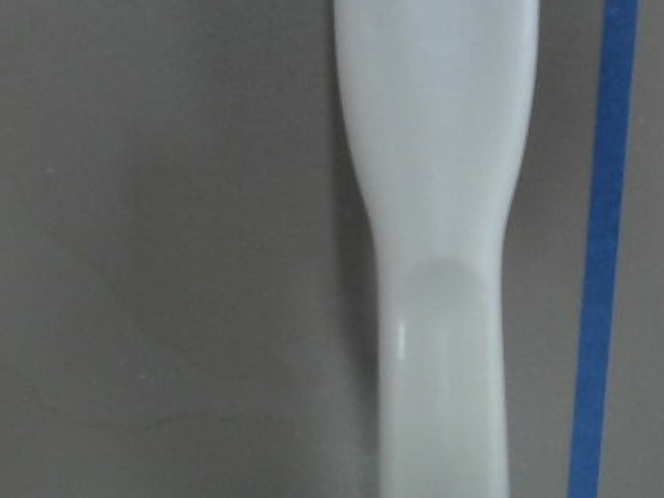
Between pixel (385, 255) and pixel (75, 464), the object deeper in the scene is pixel (75, 464).
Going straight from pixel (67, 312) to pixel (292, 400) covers 7 centimeters.
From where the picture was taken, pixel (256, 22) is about 22 centimeters away.
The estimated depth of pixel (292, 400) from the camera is 24 centimeters.
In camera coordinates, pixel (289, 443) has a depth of 25 centimeters.
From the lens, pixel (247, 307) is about 24 centimeters away.
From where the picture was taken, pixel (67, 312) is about 24 centimeters away.
